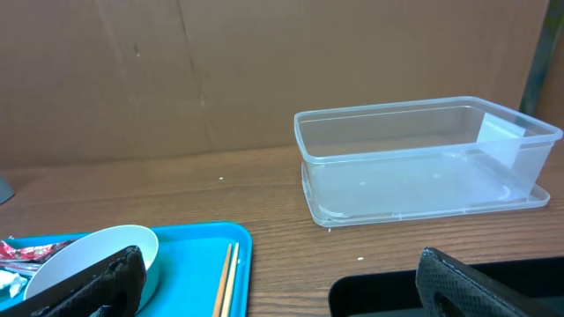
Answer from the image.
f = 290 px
State the lateral offset of the black tray at column 381, row 295 with respect to the gripper tips. (in cm)
9.2 to the right
tcp to the black tray at column 381, row 295 along the approach axis, how far
(in cm) Digits only.
11.3
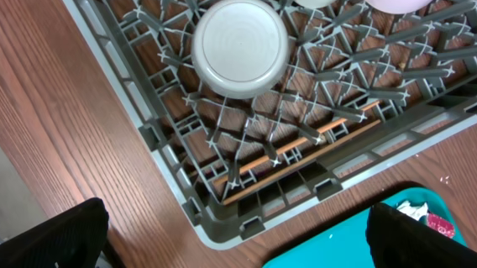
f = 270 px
State the lateral offset of the grey dish rack at column 458, row 101 with respect to the gripper tips. (in cm)
26.8 to the right
tcp to the grey dish rack at column 458, row 101 along the approach axis, how far
(in cm) Digits only.
23.4
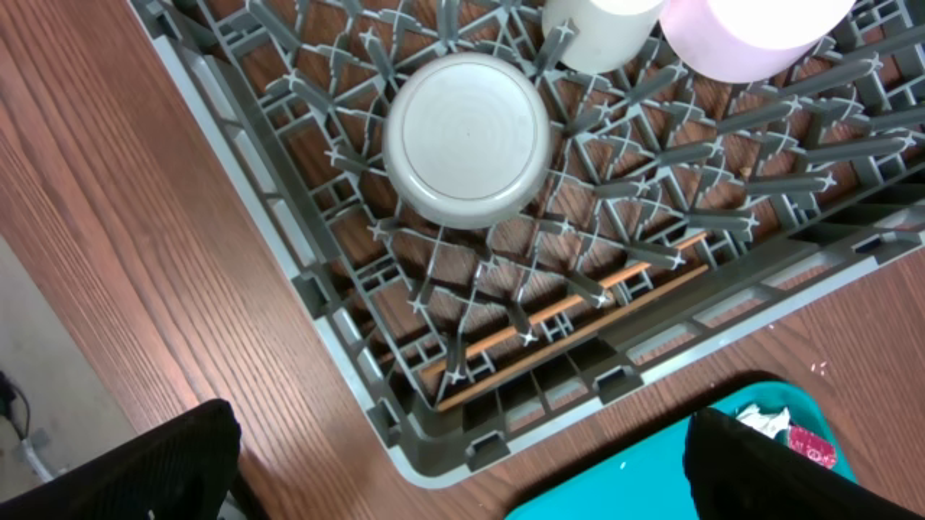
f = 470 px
State the lateral offset of the grey dish rack at column 843, row 236 with respect to the gripper tips. (in cm)
26.6 to the right
tcp to the grey dish rack at column 843, row 236 along the approach axis, how far
(in cm) Digits only.
23.1
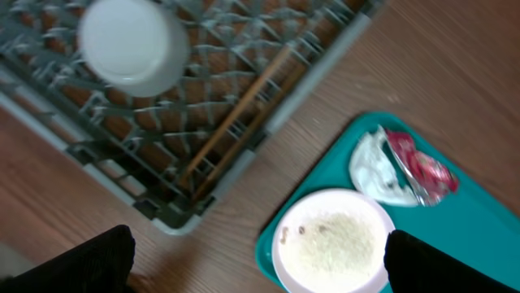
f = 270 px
State the lateral offset of the grey dish rack at column 138, row 141 with respect to the gripper tips. (in cm)
17.3 to the left
tcp to the white cup at column 134, row 44 along the approach axis, how far
(in cm) Digits only.
23.0
